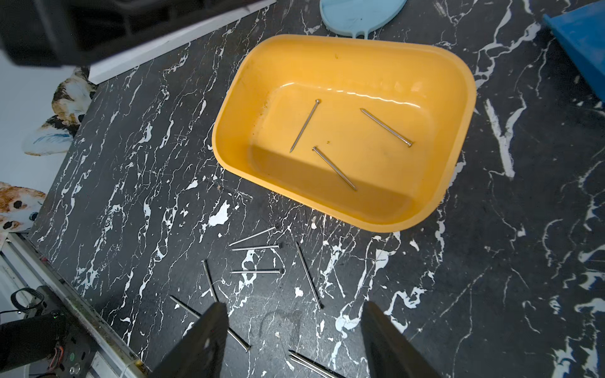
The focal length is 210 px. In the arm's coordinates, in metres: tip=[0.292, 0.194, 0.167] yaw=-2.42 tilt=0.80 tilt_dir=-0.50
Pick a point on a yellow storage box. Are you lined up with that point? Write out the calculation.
Yellow storage box: at (347, 41)
Spot straight below the gripper: (341, 278)
Offset right in the picture ≈ 0.028 m
Offset up in the picture ≈ 0.224 m
Picture right, in the arm's axes = (cos(yaw), sin(yaw)) = (cos(-2.42), sin(-2.42)) = (-0.751, -0.661)
Picture up, in the arm's axes = (-sin(yaw), cos(yaw)) = (0.661, -0.751)
Move = offset right × picture right + offset up × picture up = 0.028 × (-0.751, -0.661) + 0.224 × (0.661, -0.751) = (0.127, -0.187) m
New position = tip + move = (0.292, 0.194) + (0.127, -0.187) = (0.419, 0.007) m
Length of the move = √(0.127² + (-0.187)²) = 0.226 m
Lined up (within 0.02 m)? 0.226 ≥ 0.02, so no
